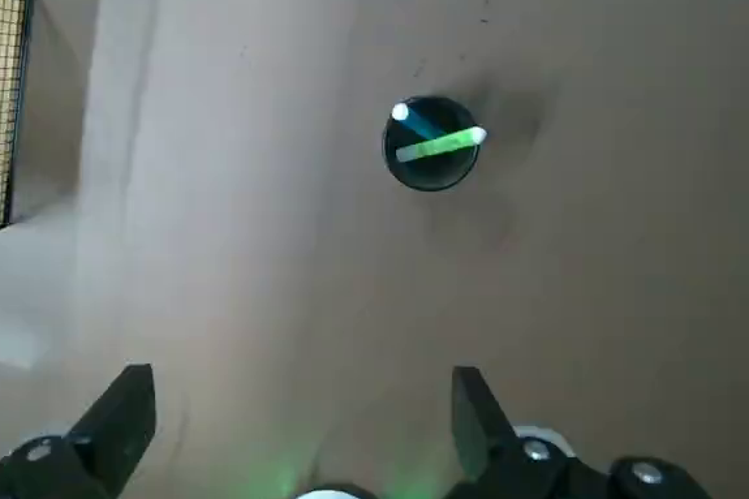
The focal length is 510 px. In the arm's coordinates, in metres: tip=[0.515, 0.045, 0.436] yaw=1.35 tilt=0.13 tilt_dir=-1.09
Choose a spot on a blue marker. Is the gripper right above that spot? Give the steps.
Blue marker: pixel (403, 114)
Going straight down, the gripper lands at: (365, 166)
Gap right in the picture ≈ 0.039 m
Gap up in the picture ≈ 0.064 m
Picture right, in the arm's axes = (cos(yaw), sin(yaw)) = (cos(1.35), sin(1.35)) = (0.219, 0.976)
Picture up, in the arm's axes = (-sin(yaw), cos(yaw)) = (-0.976, 0.219)
Move = gap right * picture right + gap up * picture up = 0.039 * (0.219, 0.976) + 0.064 * (-0.976, 0.219) = (-0.054, 0.052) m
Target = tip + move = (0.515, 0.045) + (-0.054, 0.052) = (0.461, 0.097) m
Length of the move = sqrt((-0.054)^2 + 0.052^2) = 0.075 m
Lined up (within 0.02 m)? 0.075 >= 0.02, so no
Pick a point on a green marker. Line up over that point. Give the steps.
Green marker: pixel (466, 138)
Going straight down, the gripper lands at: (365, 166)
Gap right in the picture ≈ 0.096 m
Gap up in the picture ≈ 0.041 m
Picture right, in the arm's axes = (cos(yaw), sin(yaw)) = (cos(1.35), sin(1.35)) = (0.219, 0.976)
Picture up, in the arm's axes = (-sin(yaw), cos(yaw)) = (-0.976, 0.219)
Move = gap right * picture right + gap up * picture up = 0.096 * (0.219, 0.976) + 0.041 * (-0.976, 0.219) = (-0.019, 0.103) m
Target = tip + move = (0.515, 0.045) + (-0.019, 0.103) = (0.496, 0.148) m
Length of the move = sqrt((-0.019)^2 + 0.103^2) = 0.105 m
Lined up already (within 0.02 m)? 0.105 >= 0.02, so no
